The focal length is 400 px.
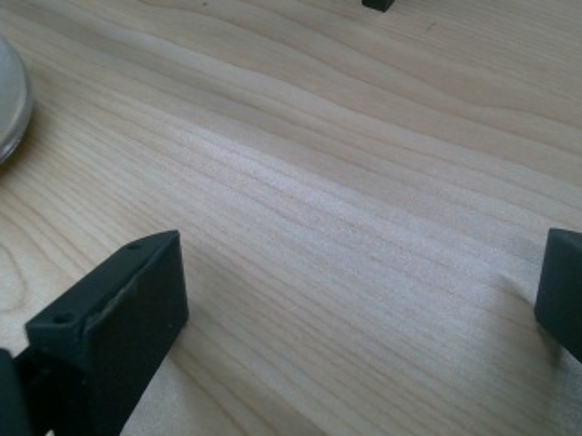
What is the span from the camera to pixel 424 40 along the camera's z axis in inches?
5.13

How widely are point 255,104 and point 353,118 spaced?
0.030m

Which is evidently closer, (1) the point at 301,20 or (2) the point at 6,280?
(2) the point at 6,280

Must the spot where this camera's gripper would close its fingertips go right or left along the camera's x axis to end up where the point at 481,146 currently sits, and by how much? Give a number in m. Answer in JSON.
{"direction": "right", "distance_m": 0.036}

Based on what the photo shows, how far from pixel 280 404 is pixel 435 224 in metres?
0.055

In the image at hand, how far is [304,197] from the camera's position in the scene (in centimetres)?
10.4

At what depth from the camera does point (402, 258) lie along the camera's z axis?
9.3 cm

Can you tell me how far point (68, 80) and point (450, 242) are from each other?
5.06 inches

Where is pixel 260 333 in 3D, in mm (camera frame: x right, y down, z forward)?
(-6, 25, 88)

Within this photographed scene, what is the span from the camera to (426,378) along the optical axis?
0.080m

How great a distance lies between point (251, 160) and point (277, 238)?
0.084ft

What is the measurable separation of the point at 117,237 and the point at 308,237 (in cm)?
4.8

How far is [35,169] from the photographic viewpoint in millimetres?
116

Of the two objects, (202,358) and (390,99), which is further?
(390,99)

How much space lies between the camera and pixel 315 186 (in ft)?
0.346

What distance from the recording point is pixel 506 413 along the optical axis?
0.076m

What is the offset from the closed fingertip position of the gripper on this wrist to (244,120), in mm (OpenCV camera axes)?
(-31, -36, 8)

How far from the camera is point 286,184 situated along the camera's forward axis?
0.350 feet

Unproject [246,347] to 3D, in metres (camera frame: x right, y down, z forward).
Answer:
(-0.009, 0.028, 0.087)

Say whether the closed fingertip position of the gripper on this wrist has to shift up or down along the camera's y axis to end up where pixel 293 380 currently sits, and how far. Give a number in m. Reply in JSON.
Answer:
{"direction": "down", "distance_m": 0.027}

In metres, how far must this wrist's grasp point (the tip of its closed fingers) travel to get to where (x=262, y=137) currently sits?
0.040

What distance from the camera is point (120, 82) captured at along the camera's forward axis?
0.432 ft

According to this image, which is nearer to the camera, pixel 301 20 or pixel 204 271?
pixel 204 271

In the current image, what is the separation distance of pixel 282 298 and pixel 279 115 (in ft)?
0.186

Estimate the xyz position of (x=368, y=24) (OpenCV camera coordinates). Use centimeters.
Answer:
(2.7, -6.8, 13.7)
